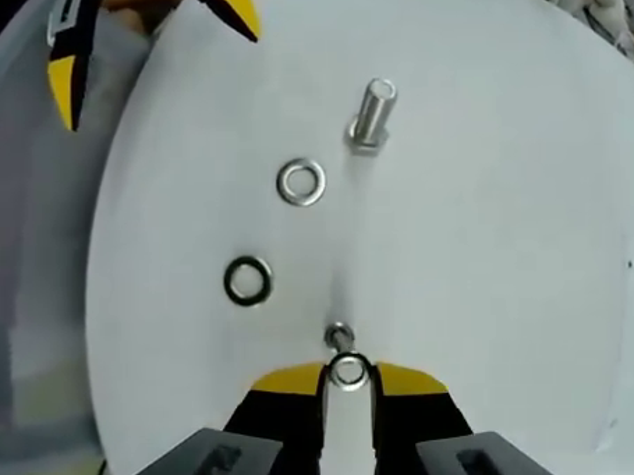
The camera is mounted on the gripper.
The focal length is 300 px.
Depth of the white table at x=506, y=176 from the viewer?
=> ~22.1 cm
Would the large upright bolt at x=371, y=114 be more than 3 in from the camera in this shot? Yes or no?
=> yes
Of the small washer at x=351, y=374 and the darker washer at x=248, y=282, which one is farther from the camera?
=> the darker washer
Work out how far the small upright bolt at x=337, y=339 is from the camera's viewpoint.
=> ~19.6 cm
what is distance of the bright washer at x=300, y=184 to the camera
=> ~21.6 cm
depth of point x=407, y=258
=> ~20.9 cm
